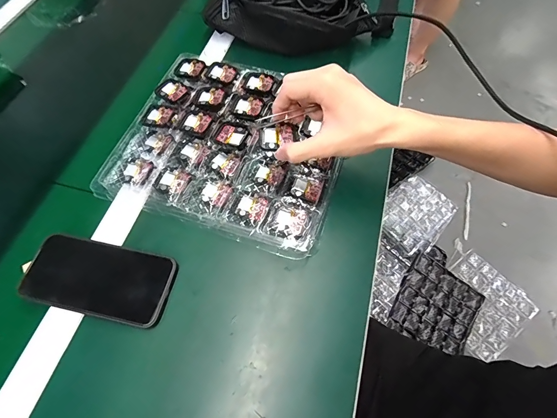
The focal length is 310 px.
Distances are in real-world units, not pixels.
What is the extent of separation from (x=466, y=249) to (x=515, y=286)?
0.579 ft

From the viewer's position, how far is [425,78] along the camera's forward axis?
156.5cm

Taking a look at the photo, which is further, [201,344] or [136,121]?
[136,121]

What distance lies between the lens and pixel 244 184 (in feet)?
1.302

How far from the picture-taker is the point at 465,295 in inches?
38.08

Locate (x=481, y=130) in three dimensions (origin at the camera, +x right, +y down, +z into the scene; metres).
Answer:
(0.213, -0.083, 0.331)

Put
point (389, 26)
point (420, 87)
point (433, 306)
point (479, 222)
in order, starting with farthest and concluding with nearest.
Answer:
point (420, 87)
point (479, 222)
point (433, 306)
point (389, 26)

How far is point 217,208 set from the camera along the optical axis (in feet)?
1.251

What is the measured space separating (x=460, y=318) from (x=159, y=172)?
977 millimetres

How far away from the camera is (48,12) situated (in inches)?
28.79

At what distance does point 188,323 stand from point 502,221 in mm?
1158

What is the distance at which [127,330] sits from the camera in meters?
0.330

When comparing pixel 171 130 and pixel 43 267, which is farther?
pixel 171 130

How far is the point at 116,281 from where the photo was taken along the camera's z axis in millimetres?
342

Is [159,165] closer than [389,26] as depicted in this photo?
Yes

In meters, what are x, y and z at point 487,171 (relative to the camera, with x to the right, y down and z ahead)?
(0.239, -0.043, 0.360)

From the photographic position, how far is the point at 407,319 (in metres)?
0.911

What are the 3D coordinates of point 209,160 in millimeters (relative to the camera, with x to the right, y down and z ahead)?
(-93, -65, 414)

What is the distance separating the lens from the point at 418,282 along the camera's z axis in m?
0.937

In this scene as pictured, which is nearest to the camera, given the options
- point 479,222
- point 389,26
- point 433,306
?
point 389,26

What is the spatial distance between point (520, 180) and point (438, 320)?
714 mm

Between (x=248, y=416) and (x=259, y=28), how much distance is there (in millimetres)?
522

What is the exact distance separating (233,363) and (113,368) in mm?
122
